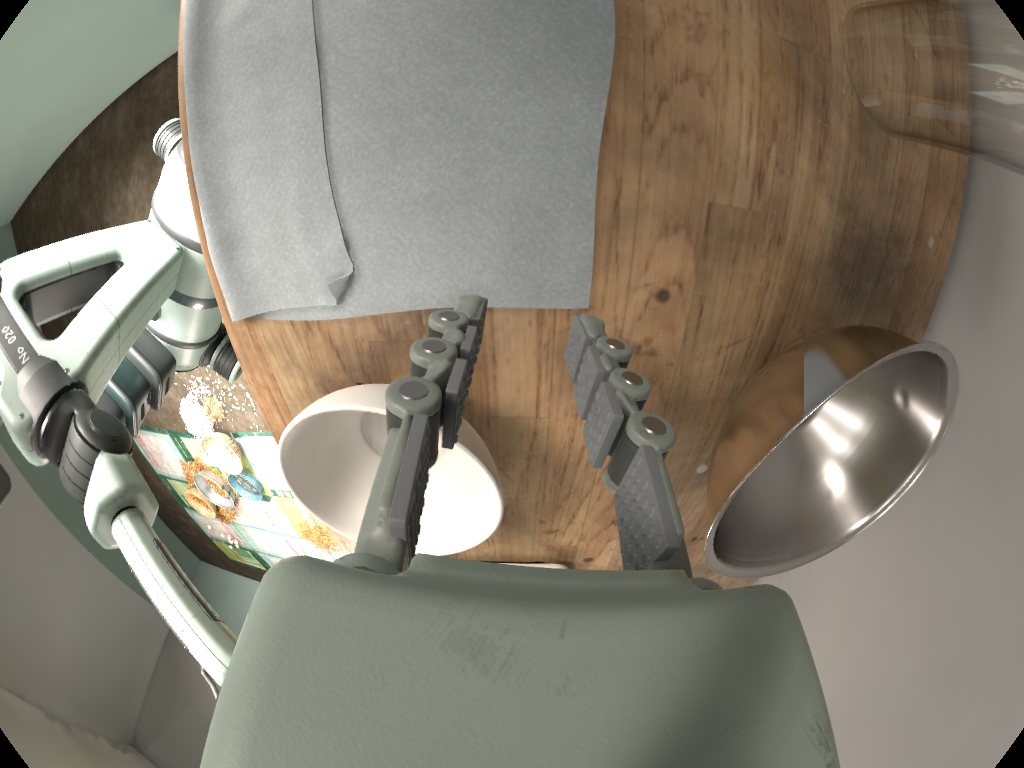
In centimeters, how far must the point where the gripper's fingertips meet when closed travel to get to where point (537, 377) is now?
9.3

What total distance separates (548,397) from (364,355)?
0.127 m

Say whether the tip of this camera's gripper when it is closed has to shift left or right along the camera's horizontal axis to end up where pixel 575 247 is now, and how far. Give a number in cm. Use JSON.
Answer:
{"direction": "right", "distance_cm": 2.8}

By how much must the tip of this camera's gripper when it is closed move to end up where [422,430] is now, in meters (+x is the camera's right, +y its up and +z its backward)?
(-0.027, -0.025, 0.066)

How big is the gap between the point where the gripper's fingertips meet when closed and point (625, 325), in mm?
95

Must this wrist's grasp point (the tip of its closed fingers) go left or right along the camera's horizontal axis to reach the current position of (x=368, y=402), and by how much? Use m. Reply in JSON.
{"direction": "left", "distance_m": 0.078}

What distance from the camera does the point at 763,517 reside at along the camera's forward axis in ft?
0.838

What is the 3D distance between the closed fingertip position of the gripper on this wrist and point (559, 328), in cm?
7.7

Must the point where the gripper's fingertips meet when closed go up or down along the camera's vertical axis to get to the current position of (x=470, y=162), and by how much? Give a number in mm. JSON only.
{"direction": "up", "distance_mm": 98}

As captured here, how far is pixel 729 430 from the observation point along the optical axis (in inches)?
7.50

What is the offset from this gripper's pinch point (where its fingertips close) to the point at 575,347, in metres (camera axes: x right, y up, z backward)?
(0.020, 0.000, -0.002)

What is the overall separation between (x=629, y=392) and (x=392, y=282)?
15.4cm

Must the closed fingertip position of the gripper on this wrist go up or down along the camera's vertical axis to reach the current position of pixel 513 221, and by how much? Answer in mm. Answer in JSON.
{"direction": "up", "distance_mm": 71}

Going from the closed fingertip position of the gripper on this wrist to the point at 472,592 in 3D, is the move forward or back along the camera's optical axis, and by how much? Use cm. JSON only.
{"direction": "back", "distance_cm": 10.7}

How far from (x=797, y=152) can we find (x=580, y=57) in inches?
5.37

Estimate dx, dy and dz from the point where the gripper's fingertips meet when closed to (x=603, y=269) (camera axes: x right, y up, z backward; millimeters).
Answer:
(45, 49, -48)

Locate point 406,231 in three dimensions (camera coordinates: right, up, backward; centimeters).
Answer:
(-5.8, 8.4, -18.7)

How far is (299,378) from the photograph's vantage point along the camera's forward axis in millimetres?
248

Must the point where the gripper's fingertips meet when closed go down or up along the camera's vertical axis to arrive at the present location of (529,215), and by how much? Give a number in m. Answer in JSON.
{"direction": "up", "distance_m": 0.073}

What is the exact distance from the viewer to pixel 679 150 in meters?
0.154
